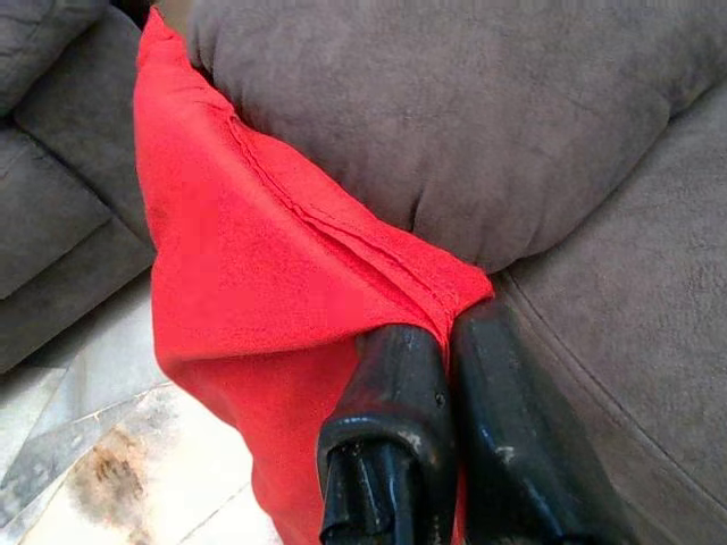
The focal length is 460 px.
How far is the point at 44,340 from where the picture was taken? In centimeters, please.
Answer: 87.9 cm
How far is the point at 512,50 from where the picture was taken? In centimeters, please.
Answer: 19.3 cm
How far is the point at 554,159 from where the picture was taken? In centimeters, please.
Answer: 20.6 cm
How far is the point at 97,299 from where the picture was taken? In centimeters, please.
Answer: 88.7 cm
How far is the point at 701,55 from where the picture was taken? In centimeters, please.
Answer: 22.7 cm
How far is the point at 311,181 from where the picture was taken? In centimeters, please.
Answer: 16.2 cm
